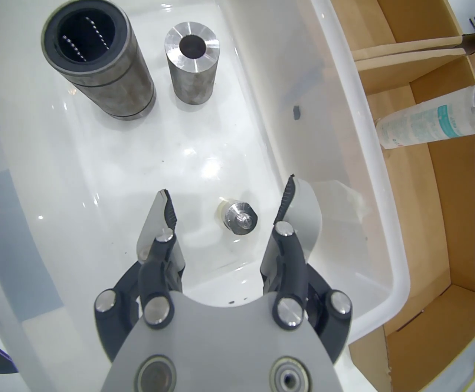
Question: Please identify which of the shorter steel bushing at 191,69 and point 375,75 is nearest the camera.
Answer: the shorter steel bushing at 191,69

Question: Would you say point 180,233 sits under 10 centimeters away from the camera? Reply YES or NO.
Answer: NO

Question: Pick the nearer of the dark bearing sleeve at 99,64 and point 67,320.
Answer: the dark bearing sleeve at 99,64

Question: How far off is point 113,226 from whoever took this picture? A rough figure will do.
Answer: roughly 16 centimeters

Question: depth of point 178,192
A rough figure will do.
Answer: roughly 17 centimeters

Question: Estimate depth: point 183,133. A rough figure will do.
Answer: roughly 17 centimeters

